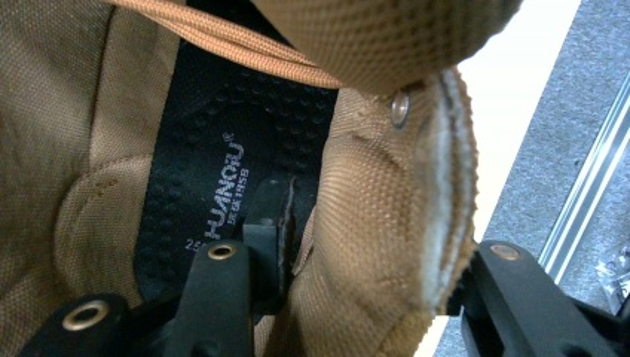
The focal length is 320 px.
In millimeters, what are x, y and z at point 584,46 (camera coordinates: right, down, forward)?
(667, -324, 792)

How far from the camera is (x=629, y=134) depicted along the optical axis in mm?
823

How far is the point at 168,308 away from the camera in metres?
0.068

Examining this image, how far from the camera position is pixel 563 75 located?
80.1 cm

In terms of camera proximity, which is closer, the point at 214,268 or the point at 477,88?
the point at 214,268

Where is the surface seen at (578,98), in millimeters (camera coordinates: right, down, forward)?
(668, -200, 810)

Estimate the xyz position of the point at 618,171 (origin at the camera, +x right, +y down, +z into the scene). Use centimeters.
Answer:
(79.6, -1.6, 83.9)

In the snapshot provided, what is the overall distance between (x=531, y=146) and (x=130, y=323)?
98.4cm

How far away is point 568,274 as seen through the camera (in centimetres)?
88.3

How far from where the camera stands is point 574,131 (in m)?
0.824

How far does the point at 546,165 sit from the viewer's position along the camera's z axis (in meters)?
0.842

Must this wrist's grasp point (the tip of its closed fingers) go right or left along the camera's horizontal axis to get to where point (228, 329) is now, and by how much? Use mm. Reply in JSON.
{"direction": "left", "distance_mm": 23}

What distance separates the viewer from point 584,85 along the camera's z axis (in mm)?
805

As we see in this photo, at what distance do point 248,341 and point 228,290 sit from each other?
13 mm

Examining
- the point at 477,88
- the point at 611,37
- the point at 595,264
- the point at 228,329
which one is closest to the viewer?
the point at 228,329

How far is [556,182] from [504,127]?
0.838 m

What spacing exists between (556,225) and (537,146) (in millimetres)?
226

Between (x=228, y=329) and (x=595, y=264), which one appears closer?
(x=228, y=329)

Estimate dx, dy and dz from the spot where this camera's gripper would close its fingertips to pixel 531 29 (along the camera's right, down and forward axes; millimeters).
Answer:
(121, -96, 79)

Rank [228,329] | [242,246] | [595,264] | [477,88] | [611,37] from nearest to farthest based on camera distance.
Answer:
1. [228,329]
2. [242,246]
3. [477,88]
4. [611,37]
5. [595,264]

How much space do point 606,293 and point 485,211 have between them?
1.026 m

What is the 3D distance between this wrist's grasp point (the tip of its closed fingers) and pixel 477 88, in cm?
13.0

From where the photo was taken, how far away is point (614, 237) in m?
0.868

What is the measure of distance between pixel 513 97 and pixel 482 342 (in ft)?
0.577

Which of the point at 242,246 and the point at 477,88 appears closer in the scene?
the point at 242,246

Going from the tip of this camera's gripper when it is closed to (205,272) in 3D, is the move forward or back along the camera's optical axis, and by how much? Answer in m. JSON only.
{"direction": "back", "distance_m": 0.047}

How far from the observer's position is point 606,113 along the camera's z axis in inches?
32.13
